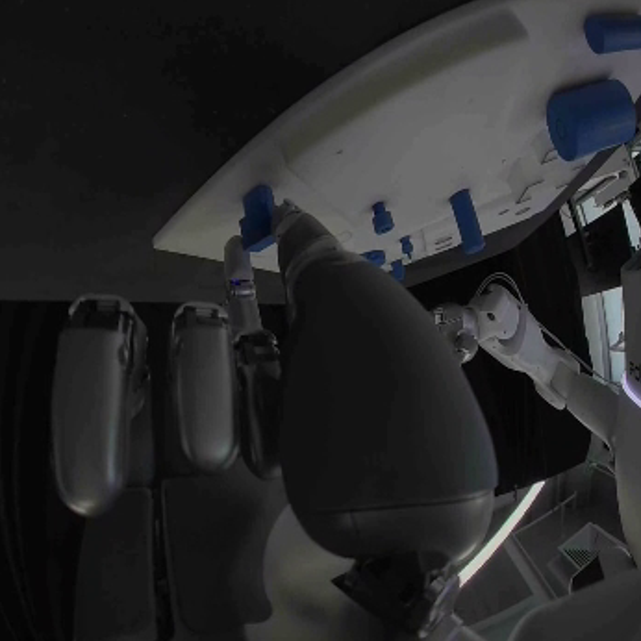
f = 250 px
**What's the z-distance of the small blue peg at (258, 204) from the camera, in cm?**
Around 12.1 centimetres

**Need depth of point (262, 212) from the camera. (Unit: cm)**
Around 12.0 centimetres

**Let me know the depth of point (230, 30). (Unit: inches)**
Around 2.2 inches

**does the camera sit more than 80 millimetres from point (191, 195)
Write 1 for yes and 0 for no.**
1

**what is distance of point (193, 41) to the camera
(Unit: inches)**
Around 2.1 inches

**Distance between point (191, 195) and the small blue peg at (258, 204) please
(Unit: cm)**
Around 4.2 centimetres

